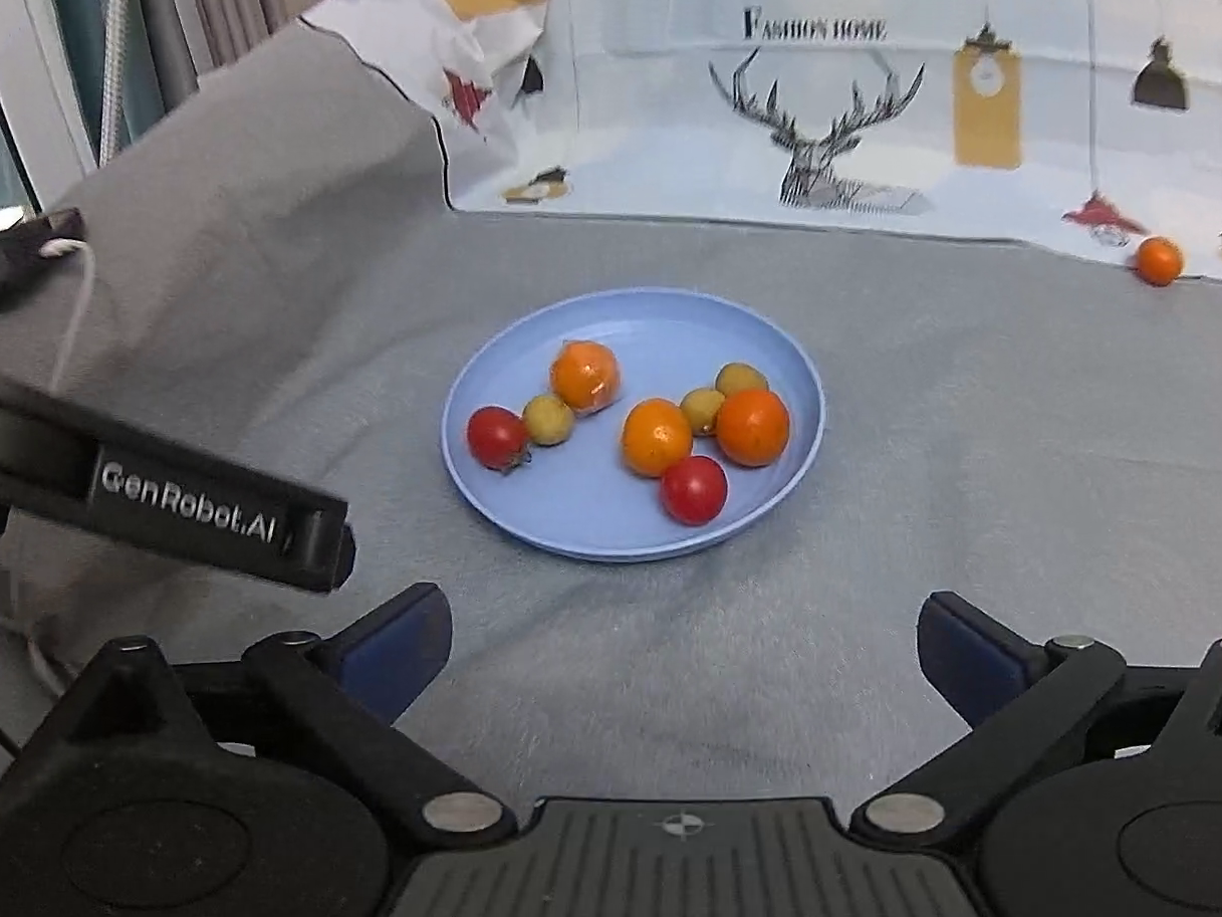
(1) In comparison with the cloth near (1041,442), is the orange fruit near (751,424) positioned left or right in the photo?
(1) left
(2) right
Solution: (1) left
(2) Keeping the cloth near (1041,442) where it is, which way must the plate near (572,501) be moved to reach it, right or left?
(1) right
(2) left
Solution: (1) right
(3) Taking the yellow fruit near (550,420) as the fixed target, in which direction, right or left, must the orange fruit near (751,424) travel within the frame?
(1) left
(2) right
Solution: (1) left
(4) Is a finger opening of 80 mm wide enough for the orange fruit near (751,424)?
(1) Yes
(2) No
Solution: (1) Yes
